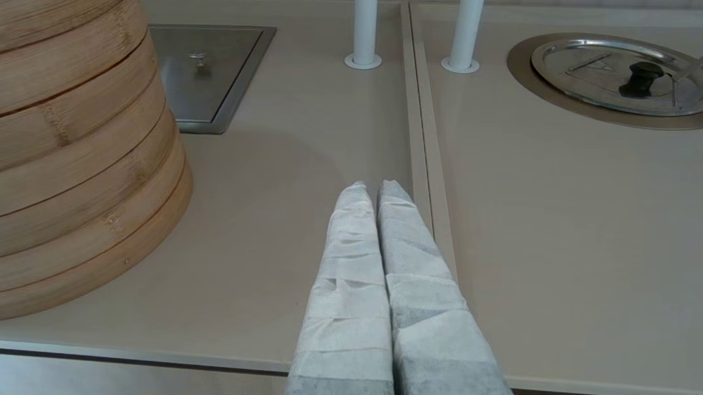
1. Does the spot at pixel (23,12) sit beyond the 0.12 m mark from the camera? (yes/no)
Yes.
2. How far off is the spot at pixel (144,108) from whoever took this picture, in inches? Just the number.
12.6
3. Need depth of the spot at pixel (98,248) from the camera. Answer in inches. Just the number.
12.3
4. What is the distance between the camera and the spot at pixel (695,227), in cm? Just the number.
40.6
